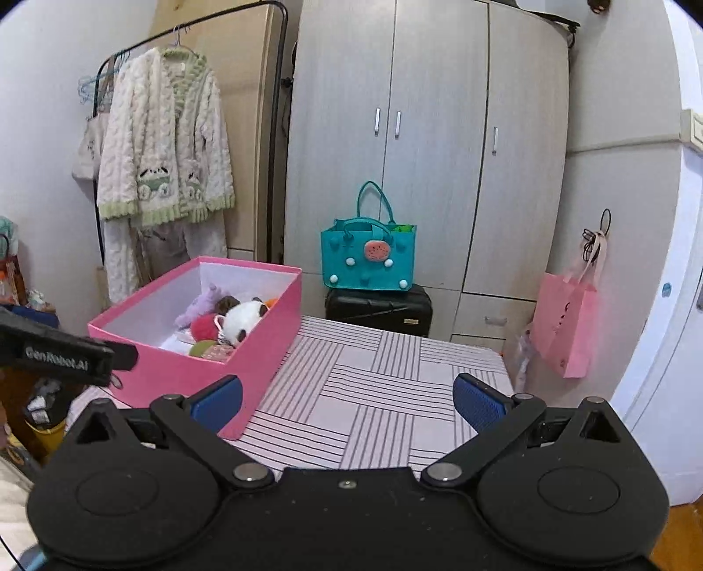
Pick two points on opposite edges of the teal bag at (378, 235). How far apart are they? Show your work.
Real size ≈ 29.5 cm
Opposite edges: (321, 232), (414, 238)
Size in pixels = √((414 − 321)² + (238 − 232)²) = 93 px
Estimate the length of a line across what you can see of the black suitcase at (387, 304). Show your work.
Real size ≈ 34.9 cm
Opposite edges: (327, 295), (432, 312)
Size in pixels = √((432 − 327)² + (312 − 295)²) = 106 px
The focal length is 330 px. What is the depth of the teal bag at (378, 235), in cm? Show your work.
Distance = focal length × real size ÷ size in pixels = 330 × 29.5 ÷ 93 = 104.7 cm
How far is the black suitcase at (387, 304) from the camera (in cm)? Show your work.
Distance = focal length × real size ÷ size in pixels = 330 × 34.9 ÷ 106 = 108.7 cm
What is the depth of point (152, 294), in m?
0.432
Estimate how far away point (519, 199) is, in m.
1.056
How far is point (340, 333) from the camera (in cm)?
57.5
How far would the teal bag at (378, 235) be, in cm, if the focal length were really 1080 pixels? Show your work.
Distance = focal length × real size ÷ size in pixels = 1080 × 29.5 ÷ 93 = 342.6 cm
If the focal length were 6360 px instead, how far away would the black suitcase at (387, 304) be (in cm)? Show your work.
Distance = focal length × real size ÷ size in pixels = 6360 × 34.9 ÷ 106 = 2094.0 cm
